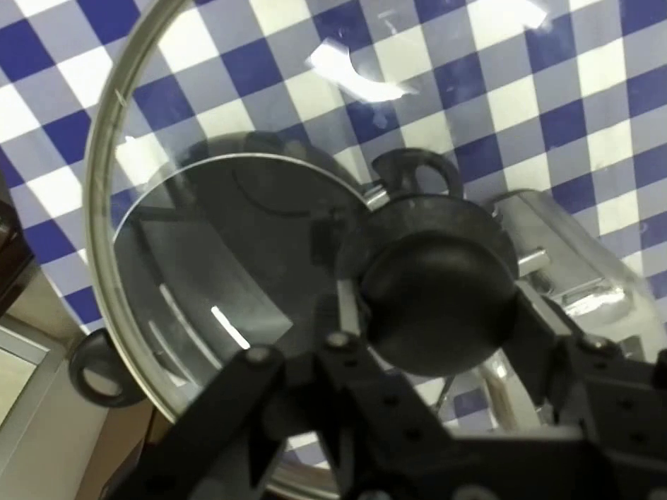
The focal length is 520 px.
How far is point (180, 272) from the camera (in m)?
0.216
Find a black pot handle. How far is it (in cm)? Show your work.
Pixel: (93, 357)
Endpoints: (80, 342), (118, 407)
Span in pixels = √((118 − 80)² + (407 − 342)²) = 75 px
True span ≈ 7.2 cm
Depth = focal length × true span ÷ span in pixels = 520 × 7.2 ÷ 75 = 49.9 cm
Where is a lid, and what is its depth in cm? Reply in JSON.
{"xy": [561, 97], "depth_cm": 48.5}
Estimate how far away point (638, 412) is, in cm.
9.4
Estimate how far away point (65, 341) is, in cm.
145.6
